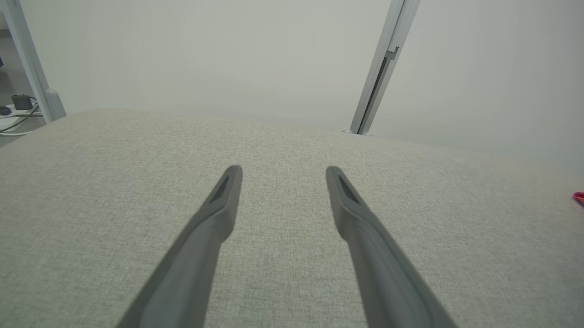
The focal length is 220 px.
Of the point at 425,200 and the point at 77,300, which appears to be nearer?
the point at 77,300

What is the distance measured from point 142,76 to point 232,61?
0.978 feet

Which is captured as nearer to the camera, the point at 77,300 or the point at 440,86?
the point at 77,300

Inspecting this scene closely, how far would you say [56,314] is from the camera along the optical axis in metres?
0.131

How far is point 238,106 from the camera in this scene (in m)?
0.724

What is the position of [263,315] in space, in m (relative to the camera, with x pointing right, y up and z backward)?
(-0.020, -0.109, -0.147)

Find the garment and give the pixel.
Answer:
(578, 197)

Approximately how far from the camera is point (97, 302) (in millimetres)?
140

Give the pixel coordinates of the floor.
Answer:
(32, 125)

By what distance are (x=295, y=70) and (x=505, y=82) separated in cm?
63.0

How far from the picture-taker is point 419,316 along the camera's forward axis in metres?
0.050

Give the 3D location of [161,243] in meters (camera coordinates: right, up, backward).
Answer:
(-0.107, -0.072, -0.180)

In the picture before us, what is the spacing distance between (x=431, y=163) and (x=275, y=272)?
1.032ft

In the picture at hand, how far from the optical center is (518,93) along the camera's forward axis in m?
0.668

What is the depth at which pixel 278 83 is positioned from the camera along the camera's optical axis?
678mm

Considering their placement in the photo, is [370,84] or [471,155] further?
[370,84]

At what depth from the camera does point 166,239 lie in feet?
0.599

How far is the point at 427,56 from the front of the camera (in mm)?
627

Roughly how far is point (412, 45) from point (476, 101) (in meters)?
0.290
